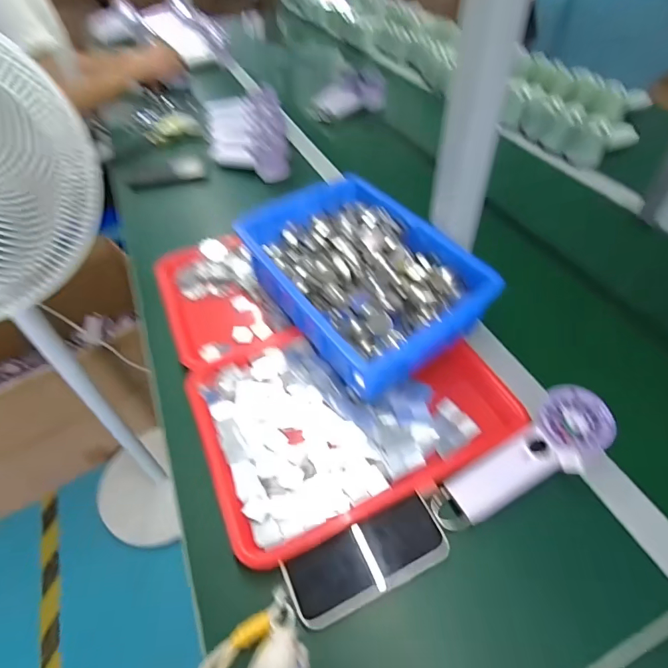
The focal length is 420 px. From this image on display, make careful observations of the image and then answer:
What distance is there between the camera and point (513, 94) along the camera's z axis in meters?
0.952

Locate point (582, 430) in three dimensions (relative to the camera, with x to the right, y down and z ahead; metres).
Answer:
(0.247, 0.096, 0.419)

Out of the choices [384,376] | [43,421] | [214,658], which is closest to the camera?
[214,658]

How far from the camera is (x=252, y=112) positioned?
96.3 cm

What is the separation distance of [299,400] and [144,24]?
70.14 inches

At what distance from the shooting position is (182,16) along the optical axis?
1687 millimetres

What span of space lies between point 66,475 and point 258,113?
1129 millimetres

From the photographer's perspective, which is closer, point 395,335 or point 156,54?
point 395,335

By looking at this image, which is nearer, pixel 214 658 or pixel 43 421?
pixel 214 658

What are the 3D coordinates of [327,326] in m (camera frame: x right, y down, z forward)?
(-0.008, -0.010, 0.536)

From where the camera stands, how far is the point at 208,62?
1.283m

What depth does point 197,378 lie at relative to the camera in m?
0.518

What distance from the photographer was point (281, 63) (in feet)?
6.718

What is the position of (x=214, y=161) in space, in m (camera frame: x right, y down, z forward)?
(-0.264, -0.379, 0.928)

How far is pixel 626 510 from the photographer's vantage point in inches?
16.16

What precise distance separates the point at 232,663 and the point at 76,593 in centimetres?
92.2

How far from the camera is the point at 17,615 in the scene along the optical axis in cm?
168.6

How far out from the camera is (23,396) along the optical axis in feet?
3.622

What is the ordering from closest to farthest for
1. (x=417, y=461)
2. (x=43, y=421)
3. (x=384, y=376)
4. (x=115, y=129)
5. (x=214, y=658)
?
1. (x=214, y=658)
2. (x=417, y=461)
3. (x=384, y=376)
4. (x=115, y=129)
5. (x=43, y=421)

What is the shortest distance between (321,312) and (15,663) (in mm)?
2135

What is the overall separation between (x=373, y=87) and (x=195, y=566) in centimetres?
113.5

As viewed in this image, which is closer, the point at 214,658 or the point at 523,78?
the point at 214,658

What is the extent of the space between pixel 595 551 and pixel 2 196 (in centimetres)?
75.2
